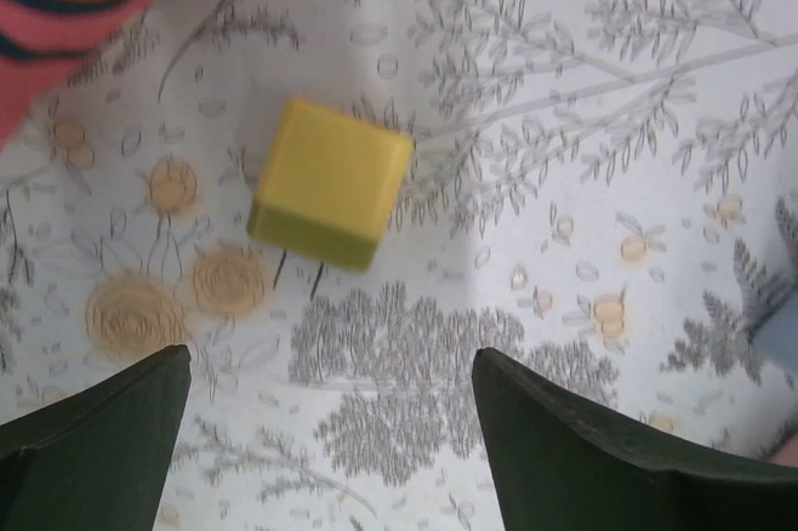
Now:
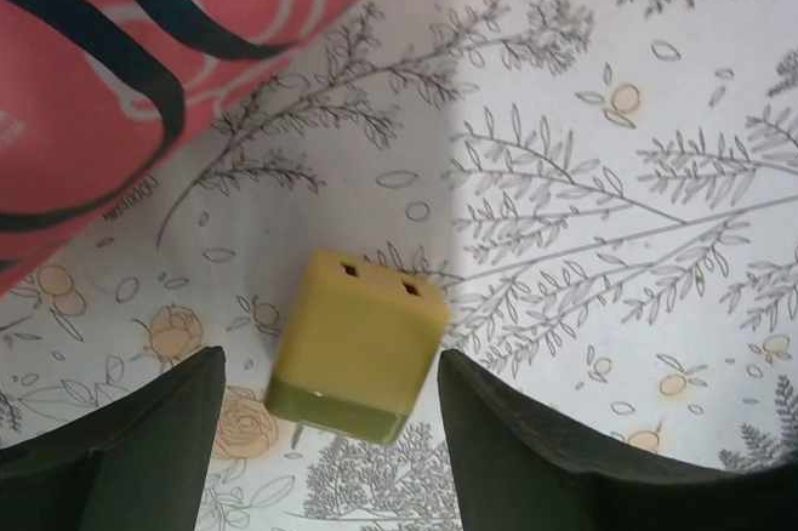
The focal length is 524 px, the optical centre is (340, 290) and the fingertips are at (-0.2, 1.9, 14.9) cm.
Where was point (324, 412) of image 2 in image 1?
[302, 239]
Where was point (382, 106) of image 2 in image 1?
out of view
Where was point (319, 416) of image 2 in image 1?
[298, 243]
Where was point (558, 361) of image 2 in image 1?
[522, 221]
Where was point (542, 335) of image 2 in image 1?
[506, 193]
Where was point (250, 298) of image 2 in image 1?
[239, 151]
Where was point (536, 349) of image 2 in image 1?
[501, 208]
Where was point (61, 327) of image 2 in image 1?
[72, 180]
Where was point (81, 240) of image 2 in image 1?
[93, 94]
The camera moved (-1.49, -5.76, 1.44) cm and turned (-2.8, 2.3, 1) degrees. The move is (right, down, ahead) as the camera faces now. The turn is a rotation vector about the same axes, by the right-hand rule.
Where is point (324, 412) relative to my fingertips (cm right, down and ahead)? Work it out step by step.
Same point in image 1: (302, 239)
Lens distortion: small
Corrected for the turn = (302, 239) rotated by (2.8, -2.3, -1) degrees = (279, 214)
Shift in y = 214 − 412 = -198 px
Pixels from centre = 214 − 290 = -76 px
Depth = (focal length × move down − pixels from centre × move ahead) / shift = (524 × (-5.76) − (-76) × 1.44) / (-198) = (-3018.24 − (-109.44)) / (-198) = -2908.8 / (-198) = 14.7 cm
Right of the camera = (x − centre x) × depth / focal length = (324 − 340) × 14.7 / 524 = -0.4 cm
Down from the camera = (y − centre y) × depth / focal length = (412 − 290) × 14.7 / 524 = 3.4 cm
From the fingertips = (right, down, depth) − fingertips = (-0.4, 3.4, 14.7) − (-0.2, 1.9, 14.9) = (-0.2, 1.5, -0.2) cm
Would closing now pinch that exact spot? yes
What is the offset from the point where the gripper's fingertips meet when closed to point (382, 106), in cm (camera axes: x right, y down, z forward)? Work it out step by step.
Same point in image 1: out of view, so can't triangulate
Estimated depth ≈ 13.8 cm
Right of the camera = (x − centre x) × depth / focal length = (382 − 340) × 13.8 / 524 = 1.1 cm
Down from the camera = (y − centre y) × depth / focal length = (106 − 290) × 13.8 / 524 = -4.8 cm
From the fingertips = (right, down, depth) − fingertips = (1.1, -4.8, 13.8) − (-0.2, 1.9, 14.9) = (1.3, -6.7, -1.1) cm
Would closing now pinch that exact spot? no
